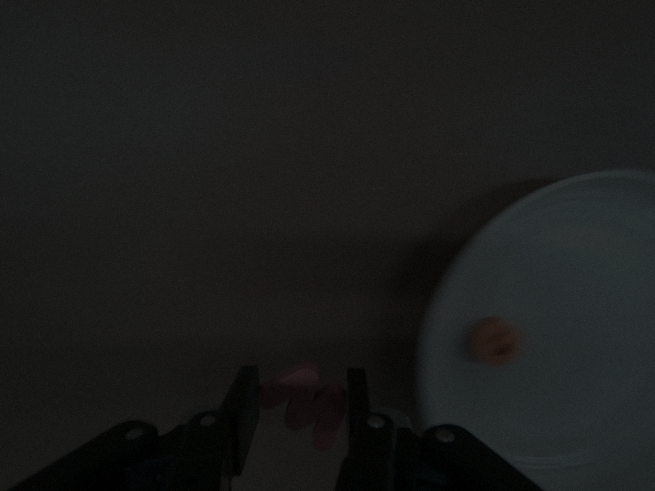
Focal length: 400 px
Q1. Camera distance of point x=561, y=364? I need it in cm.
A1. 23.3cm.

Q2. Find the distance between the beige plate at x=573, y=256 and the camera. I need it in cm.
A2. 22.2cm.

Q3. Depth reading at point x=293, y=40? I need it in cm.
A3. 19.2cm.

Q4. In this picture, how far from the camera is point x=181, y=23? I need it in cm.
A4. 18.5cm.

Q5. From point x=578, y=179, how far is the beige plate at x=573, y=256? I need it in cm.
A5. 4.8cm.

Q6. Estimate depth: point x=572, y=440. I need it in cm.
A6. 24.3cm.

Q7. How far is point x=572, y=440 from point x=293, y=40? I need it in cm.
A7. 28.3cm.

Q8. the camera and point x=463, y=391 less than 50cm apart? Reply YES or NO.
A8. YES.

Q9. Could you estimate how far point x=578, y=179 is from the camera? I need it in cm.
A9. 19.6cm.

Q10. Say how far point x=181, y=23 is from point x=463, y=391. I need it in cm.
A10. 24.1cm.

